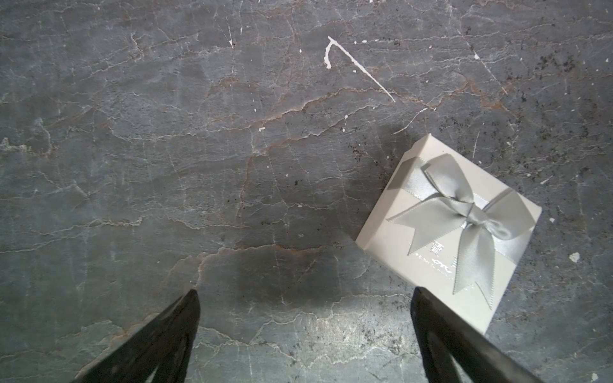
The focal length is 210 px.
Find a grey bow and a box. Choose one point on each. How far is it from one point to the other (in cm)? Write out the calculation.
Grey bow: pixel (499, 224), depth ≈ 11.5 cm
Box: pixel (412, 205), depth ≈ 11.9 cm
Gap across the image ≈ 4.6 cm
Depth gap = 11.9 - 11.5 = 0.4 cm
Total distance = √(gap across the image² + depth gap²) = √(4.6² + 0.4²) = 4.6 cm
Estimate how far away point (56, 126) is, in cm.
15.3
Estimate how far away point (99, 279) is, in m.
0.14
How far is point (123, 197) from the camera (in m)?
0.15
